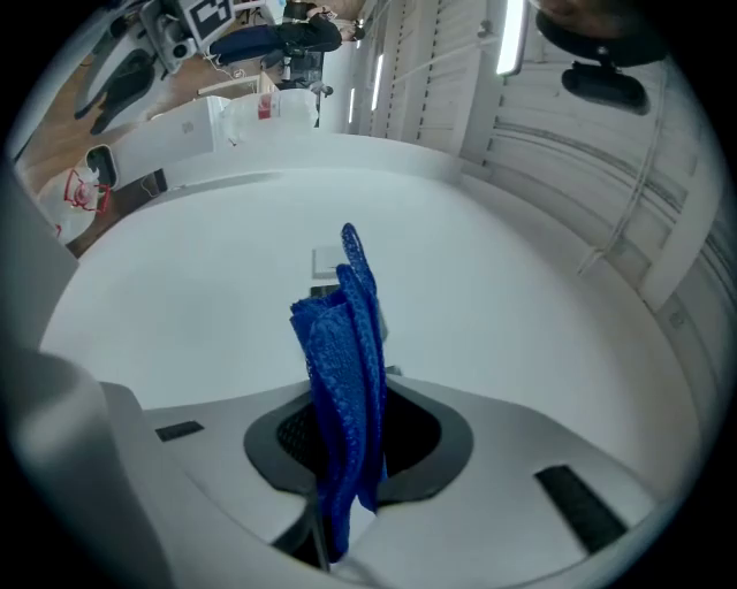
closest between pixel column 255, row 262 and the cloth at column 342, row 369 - the cloth at column 342, row 369
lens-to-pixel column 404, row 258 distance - 0.34 meters
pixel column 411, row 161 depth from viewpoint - 1.25 meters
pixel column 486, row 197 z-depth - 1.15 meters
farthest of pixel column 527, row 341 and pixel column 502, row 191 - pixel column 502, row 191
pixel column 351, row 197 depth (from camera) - 0.60 meters
